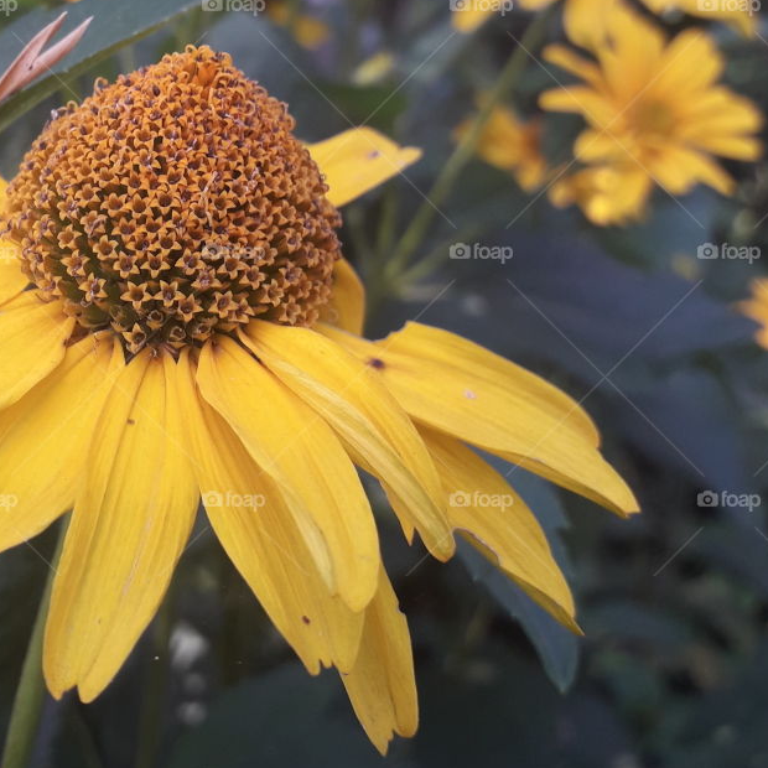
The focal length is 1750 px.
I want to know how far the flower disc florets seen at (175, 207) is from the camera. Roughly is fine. about 13 cm
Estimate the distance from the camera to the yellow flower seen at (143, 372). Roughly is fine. about 12 cm
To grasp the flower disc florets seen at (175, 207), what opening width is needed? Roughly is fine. about 2 cm
